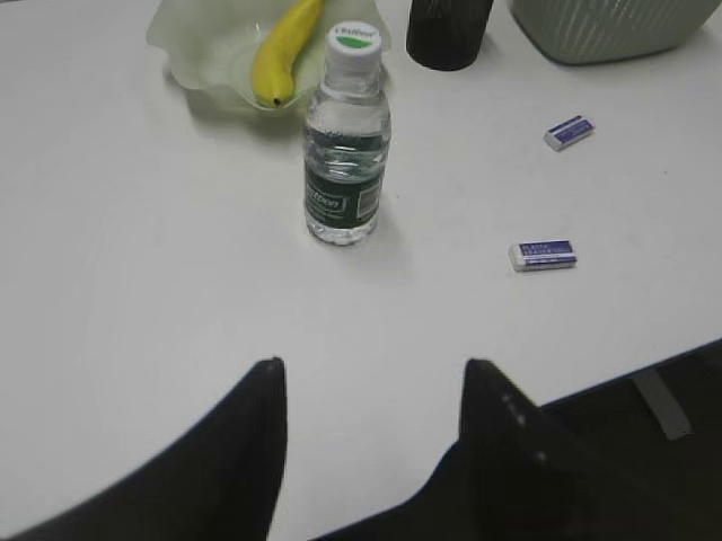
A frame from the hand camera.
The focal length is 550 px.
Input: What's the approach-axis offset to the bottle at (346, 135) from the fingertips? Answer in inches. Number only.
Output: 9.6
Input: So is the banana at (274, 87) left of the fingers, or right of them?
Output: left
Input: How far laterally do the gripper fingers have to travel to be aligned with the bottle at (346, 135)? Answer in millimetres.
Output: 13 to the left
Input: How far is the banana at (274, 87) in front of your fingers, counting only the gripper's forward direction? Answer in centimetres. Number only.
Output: 36.3
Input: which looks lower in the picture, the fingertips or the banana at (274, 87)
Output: the fingertips
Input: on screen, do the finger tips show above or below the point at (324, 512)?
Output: above
